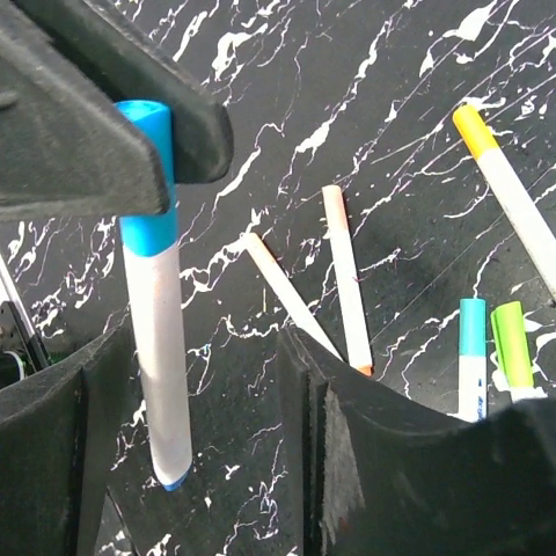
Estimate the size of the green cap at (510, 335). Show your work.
Actual size ≈ 4.0 cm
Endpoints: (505, 305), (519, 387)
Size in pixels = √((519 − 505)² + (387 − 305)²) = 83 px
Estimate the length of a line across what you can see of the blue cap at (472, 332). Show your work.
Actual size ≈ 2.9 cm
Endpoints: (472, 299), (472, 355)
Size in pixels = 355 − 299 = 56 px
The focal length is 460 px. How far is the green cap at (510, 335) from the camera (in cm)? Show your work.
Depth = focal length × actual size / size in pixels = 460 × 4.0 / 83 = 22.2 cm
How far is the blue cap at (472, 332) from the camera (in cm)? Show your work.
Depth = focal length × actual size / size in pixels = 460 × 2.9 / 56 = 23.8 cm
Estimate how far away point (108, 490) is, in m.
0.110
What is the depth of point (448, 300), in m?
0.253
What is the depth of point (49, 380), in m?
0.095
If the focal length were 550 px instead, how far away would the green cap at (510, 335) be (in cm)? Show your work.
Depth = focal length × actual size / size in pixels = 550 × 4.0 / 83 = 26.5 cm
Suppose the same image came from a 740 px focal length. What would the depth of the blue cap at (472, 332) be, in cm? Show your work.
Depth = focal length × actual size / size in pixels = 740 × 2.9 / 56 = 38.3 cm
